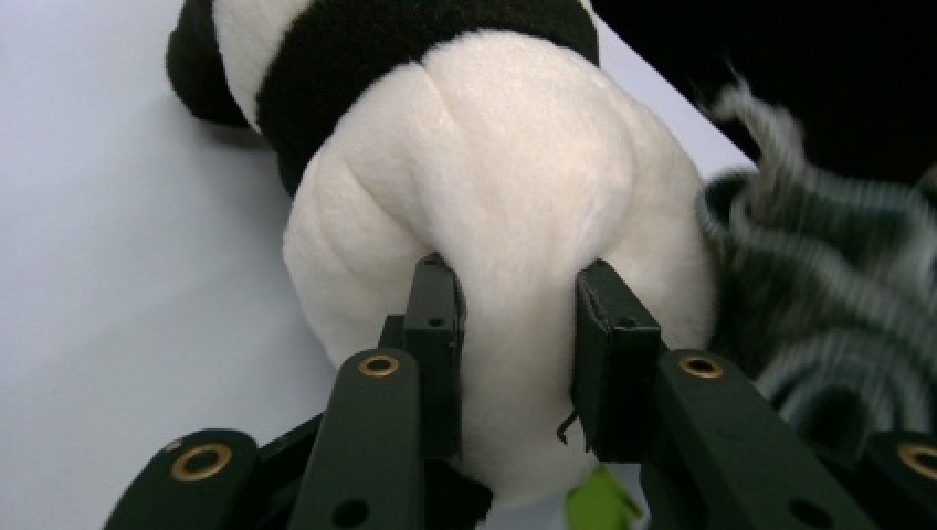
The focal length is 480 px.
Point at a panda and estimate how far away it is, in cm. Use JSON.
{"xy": [467, 149], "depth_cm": 9.0}
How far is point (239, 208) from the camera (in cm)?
19.7
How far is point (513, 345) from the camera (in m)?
0.092
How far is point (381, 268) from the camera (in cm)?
9.9
